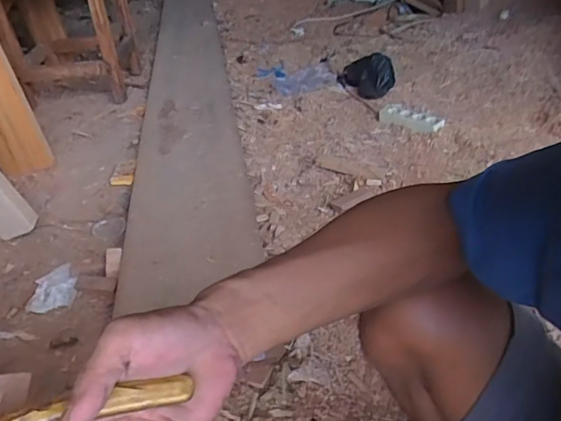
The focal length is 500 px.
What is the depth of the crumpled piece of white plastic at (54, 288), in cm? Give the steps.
Edges: (30, 298), (75, 298)
Real size ≈ 8.8 cm
Size in the image = 75 - 30 = 45 px
Distance from the camera = focal length × real size / size in the image = 500 × 8.8 / 45 = 97.8 cm
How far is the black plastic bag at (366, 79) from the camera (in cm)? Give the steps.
Edges: (337, 77), (395, 77)
Real size ≈ 20.3 cm
Size in the image = 395 - 337 = 58 px
Distance from the camera = focal length × real size / size in the image = 500 × 20.3 / 58 = 175.0 cm
